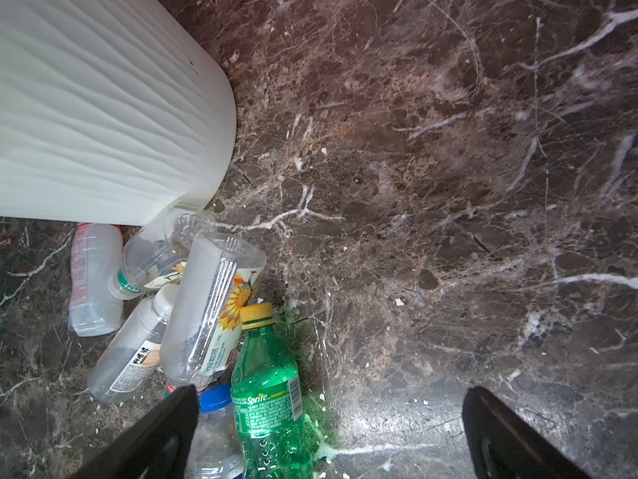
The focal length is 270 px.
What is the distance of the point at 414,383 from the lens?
225 millimetres

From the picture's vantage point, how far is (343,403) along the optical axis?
0.817ft

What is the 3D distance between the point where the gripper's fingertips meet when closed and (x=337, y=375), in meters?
0.175

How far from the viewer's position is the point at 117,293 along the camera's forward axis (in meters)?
0.345

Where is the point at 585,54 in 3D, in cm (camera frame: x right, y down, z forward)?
(19.8, -12.8, 19.6)

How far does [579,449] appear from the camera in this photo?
0.579 ft

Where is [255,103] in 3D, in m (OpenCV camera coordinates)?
(-0.074, -0.148, 0.322)

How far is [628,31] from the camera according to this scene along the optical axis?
0.186 m

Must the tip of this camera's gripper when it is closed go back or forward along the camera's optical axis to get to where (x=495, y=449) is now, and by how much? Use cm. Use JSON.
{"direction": "back", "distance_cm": 2.0}

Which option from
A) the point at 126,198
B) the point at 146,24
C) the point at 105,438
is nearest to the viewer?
the point at 146,24

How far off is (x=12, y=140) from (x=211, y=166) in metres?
0.151

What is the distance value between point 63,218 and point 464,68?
0.382m

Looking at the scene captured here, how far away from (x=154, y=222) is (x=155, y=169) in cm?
5.4

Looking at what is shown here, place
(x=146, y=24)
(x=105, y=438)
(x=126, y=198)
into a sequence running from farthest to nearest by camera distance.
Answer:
(x=105, y=438)
(x=126, y=198)
(x=146, y=24)

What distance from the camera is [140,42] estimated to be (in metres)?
0.221

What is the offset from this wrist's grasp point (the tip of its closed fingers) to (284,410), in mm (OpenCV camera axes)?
(-32, 80, 128)

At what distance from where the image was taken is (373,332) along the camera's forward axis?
243 millimetres

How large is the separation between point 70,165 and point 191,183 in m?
0.101

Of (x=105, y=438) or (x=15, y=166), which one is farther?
(x=105, y=438)

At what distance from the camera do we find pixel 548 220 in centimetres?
19.6

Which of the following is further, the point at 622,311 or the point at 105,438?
the point at 105,438

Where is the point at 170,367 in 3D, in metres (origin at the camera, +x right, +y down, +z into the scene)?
(-0.140, 0.113, 0.257)

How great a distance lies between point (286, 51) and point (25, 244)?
591 mm

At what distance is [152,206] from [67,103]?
0.112m

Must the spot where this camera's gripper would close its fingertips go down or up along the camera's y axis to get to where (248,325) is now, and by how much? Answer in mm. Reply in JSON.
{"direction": "down", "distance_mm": 20}

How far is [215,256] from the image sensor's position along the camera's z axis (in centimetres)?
24.2
